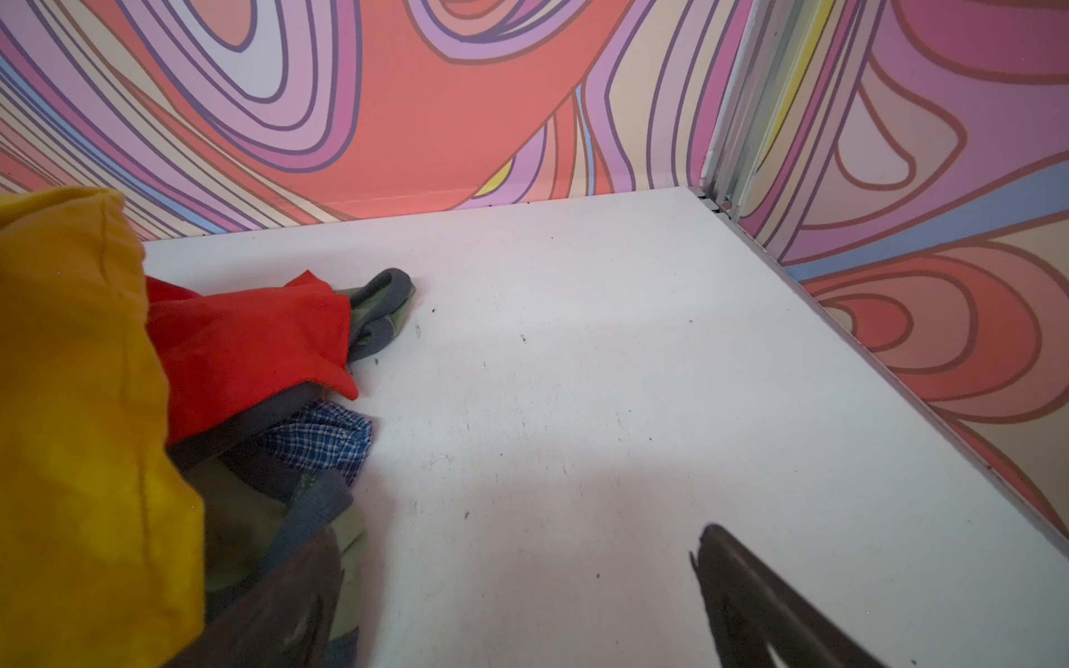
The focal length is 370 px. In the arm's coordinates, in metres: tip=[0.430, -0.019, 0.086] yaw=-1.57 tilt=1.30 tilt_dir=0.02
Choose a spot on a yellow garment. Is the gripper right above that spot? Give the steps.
Yellow garment: pixel (102, 513)
Going straight down, the gripper lands at: (517, 625)
Gap right in the picture ≈ -0.109 m
Gap up in the picture ≈ 0.009 m
Picture right, in the arm's axes = (cos(yaw), sin(yaw)) = (cos(-1.57), sin(-1.57)) = (0.001, -1.000)
Picture up, in the arm's axes = (-sin(yaw), cos(yaw)) = (1.000, 0.001)
Move = gap right × picture right + gap up × picture up = -0.109 × (0.001, -1.000) + 0.009 × (1.000, 0.001) = (0.009, 0.109) m
Target = tip + move = (0.430, -0.019) + (0.009, 0.109) = (0.439, 0.090) m
Distance to move = √(0.009² + 0.109²) = 0.109 m
Lined up (within 0.02 m)? 0.109 ≥ 0.02, so no
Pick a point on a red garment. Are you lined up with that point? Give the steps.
Red garment: pixel (246, 344)
Going straight down, the gripper lands at: (517, 625)
Gap right in the picture ≈ -0.124 m
Gap up in the picture ≈ 0.092 m
Picture right, in the arm's axes = (cos(yaw), sin(yaw)) = (cos(-1.57), sin(-1.57)) = (0.001, -1.000)
Picture up, in the arm's axes = (-sin(yaw), cos(yaw)) = (1.000, 0.001)
Move = gap right × picture right + gap up × picture up = -0.124 × (0.001, -1.000) + 0.092 × (1.000, 0.001) = (0.092, 0.124) m
Target = tip + move = (0.430, -0.019) + (0.092, 0.124) = (0.522, 0.105) m
Distance to move = √(0.092² + 0.124²) = 0.154 m
Lined up (within 0.02 m)? 0.154 ≥ 0.02, so no
